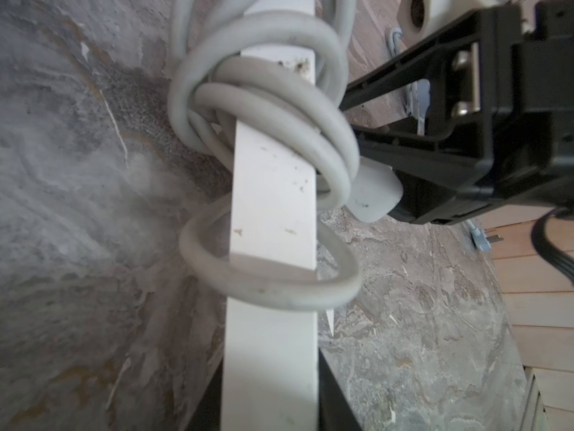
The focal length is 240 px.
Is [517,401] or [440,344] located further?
[517,401]

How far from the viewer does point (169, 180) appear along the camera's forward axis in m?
0.108

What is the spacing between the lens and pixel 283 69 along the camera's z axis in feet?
0.210

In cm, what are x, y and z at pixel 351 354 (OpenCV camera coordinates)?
(4.3, 8.8, 16.4)

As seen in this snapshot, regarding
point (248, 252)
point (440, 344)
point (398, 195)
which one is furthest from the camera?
point (440, 344)

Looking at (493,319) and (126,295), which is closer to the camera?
(126,295)

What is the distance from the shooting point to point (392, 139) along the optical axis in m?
0.117

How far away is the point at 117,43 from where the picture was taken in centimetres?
10.6

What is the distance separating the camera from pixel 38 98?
0.271 ft

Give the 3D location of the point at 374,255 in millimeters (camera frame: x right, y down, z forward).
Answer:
(74, 32, 212)

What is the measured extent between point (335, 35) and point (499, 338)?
1.759 feet

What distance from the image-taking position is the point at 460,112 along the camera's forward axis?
10.7 centimetres

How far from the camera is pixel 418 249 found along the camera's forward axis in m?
0.277

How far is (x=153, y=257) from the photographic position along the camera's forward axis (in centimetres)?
9.6

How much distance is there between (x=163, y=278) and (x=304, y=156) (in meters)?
0.075

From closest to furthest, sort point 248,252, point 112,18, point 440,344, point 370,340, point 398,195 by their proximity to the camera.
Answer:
1. point 248,252
2. point 112,18
3. point 398,195
4. point 370,340
5. point 440,344

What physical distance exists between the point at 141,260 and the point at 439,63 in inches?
6.38

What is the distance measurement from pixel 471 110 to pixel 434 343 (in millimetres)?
229

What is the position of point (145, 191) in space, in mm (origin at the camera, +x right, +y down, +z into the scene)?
(-61, -9, 100)

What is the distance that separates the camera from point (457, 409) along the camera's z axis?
0.827ft

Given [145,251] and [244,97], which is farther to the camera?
[145,251]

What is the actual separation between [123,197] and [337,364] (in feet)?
0.487

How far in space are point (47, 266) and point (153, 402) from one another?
2.30 inches
